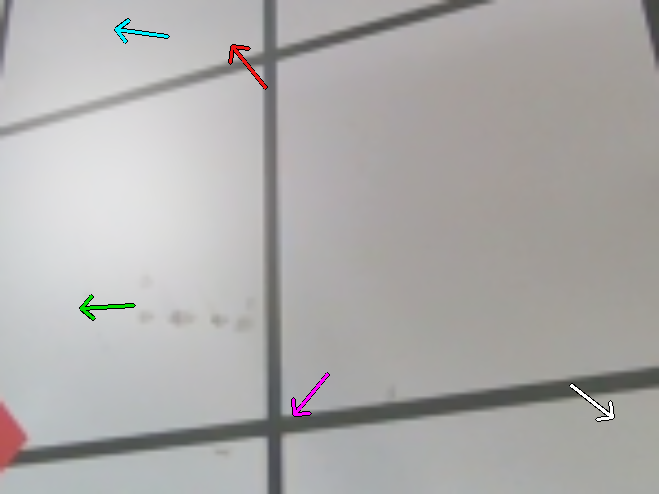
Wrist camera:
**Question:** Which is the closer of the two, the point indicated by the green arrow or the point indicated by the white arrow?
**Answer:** the point indicated by the white arrow

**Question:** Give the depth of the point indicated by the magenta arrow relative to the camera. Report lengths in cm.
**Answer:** 21.2 centimeters

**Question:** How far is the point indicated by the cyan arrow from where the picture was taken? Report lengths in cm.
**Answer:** 27.8 centimeters

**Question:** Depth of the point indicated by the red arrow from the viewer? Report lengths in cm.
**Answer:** 25.6 centimeters

